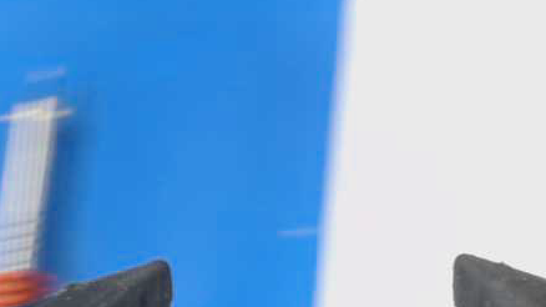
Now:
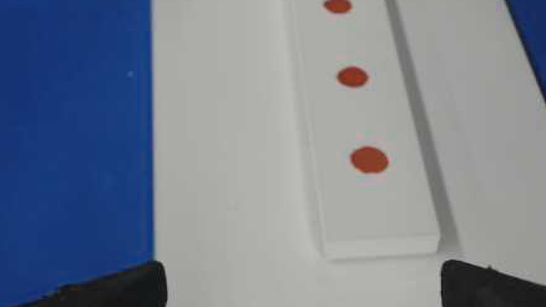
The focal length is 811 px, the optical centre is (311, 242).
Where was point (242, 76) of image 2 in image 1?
[468, 240]
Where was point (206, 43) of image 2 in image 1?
[414, 164]
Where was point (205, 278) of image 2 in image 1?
out of view
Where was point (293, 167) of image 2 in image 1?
out of view
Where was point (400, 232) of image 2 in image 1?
out of view
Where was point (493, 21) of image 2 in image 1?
out of view
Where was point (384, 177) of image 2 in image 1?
out of view
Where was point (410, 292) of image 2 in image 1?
out of view
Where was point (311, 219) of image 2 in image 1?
out of view
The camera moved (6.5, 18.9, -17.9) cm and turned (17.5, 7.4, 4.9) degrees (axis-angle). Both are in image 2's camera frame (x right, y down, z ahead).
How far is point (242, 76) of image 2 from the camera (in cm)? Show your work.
Match in image 1: (468, 240)
Lens distortion: small
With the camera's turn undone = (468, 240) rotated by (-17.5, -7.4, -4.9) degrees = (375, 484)
Disparity in y = 484 - 76 = 408 px
Pixels from centre = 484 - 242 = 242 px
Depth = (focal length · move down - pixels from centre · move ahead) / disparity = (811 · 18.9 - 242 · (-17.9)) / 408 = (15327.9 - (-4331.8)) / 408 = 19659.7 / 408 = 48.2 cm
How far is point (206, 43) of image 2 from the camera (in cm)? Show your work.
Match in image 1: (414, 164)
Lens distortion: small
With the camera's turn undone = (414, 164) rotated by (-17.5, -7.4, -4.9) degrees = (313, 410)
Disparity in y = 410 - 43 = 367 px
Pixels from centre = 410 - 242 = 168 px
Depth = (focal length · move down - pixels from centre · move ahead) / disparity = (811 · 18.9 - 168 · (-17.9)) / 367 = (15327.9 - (-3007.2)) / 367 = 18335.1 / 367 = 50.0 cm
